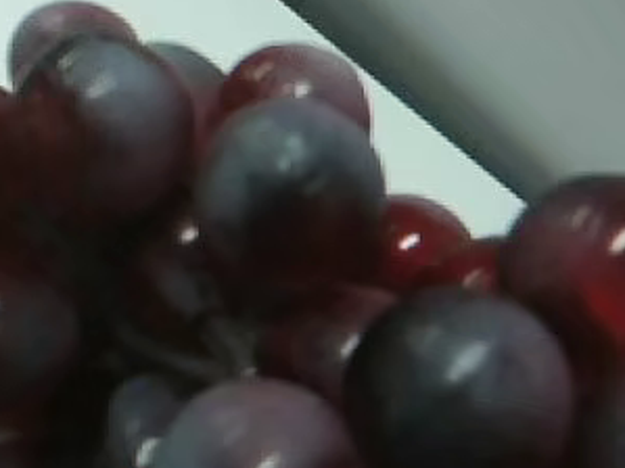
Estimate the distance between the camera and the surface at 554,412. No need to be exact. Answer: 9 centimeters
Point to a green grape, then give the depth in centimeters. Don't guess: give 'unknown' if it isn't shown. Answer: unknown
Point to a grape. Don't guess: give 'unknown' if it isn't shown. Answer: 312,425
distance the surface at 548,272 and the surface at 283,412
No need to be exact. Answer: 3 centimeters
